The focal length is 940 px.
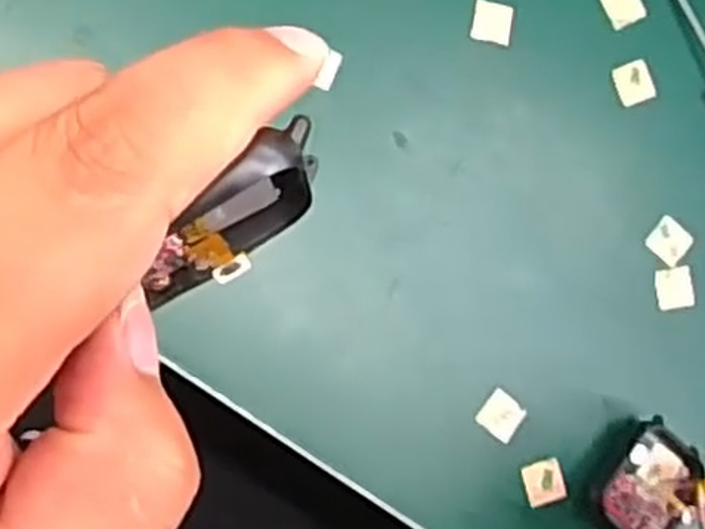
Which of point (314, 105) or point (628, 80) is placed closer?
point (314, 105)

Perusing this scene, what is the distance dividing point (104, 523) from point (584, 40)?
1.051 feet

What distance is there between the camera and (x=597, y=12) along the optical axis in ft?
1.32

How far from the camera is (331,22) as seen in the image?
364mm

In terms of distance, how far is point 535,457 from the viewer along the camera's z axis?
0.40m

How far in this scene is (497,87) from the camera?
390mm

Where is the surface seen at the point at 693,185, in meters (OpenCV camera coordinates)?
(0.132, -0.034, 0.420)

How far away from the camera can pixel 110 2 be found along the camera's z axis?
33.6 centimetres

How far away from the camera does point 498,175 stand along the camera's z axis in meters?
0.39

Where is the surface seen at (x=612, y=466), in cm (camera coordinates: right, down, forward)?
(9.3, 7.5, 39.9)

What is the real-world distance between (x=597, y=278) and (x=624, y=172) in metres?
0.04

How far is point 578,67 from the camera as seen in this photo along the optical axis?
403mm

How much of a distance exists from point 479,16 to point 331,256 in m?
0.11

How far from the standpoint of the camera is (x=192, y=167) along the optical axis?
128 millimetres

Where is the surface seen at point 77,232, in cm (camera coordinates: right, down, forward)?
(-3.6, -0.4, 11.8)

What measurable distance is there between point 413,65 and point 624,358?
144 millimetres

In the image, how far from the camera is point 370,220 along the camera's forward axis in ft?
1.22

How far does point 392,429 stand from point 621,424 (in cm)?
9.0

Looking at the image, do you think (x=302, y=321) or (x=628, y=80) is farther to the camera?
(x=628, y=80)

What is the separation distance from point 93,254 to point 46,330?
11 mm
